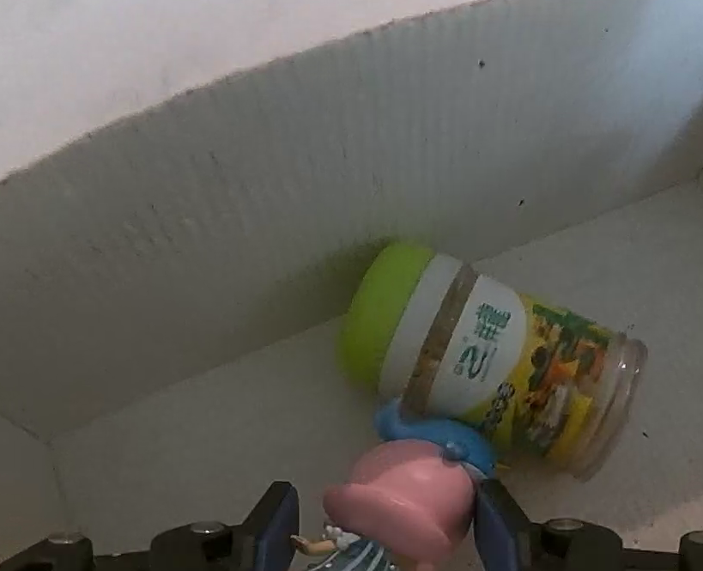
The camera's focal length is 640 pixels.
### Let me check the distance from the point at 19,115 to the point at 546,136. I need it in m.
0.243

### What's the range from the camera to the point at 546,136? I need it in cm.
18.0

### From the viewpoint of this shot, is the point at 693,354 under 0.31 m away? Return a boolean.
true

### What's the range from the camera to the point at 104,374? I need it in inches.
7.2

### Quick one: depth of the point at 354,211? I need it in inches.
6.8

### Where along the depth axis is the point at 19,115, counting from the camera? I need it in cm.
27.7

